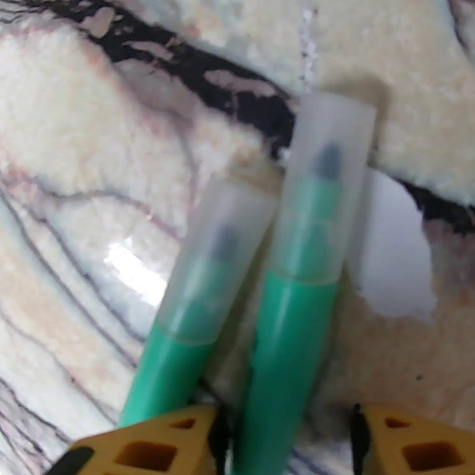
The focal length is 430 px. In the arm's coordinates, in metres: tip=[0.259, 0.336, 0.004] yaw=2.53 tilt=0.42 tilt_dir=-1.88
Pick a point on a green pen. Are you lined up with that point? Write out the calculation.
Green pen: at (334, 125)
Going straight down, the gripper lands at: (302, 389)
Error right in the picture ≈ 0.007 m
Error up in the picture ≈ 0.058 m
Picture right, in the arm's axes = (cos(yaw), sin(yaw)) = (cos(2.53), sin(2.53)) = (-0.819, 0.574)
Picture up, in the arm's axes = (-sin(yaw), cos(yaw)) = (-0.574, -0.819)
Move = error right · picture right + error up · picture up = 0.007 · (-0.819, 0.574) + 0.058 · (-0.574, -0.819) = (-0.039, -0.043) m
New position = tip + move = (0.259, 0.336) + (-0.039, -0.043) = (0.220, 0.293) m
Distance to move = √((-0.039)² + (-0.043)²) = 0.058 m
Lined up (within 0.02 m)? 0.058 ≥ 0.02, so no
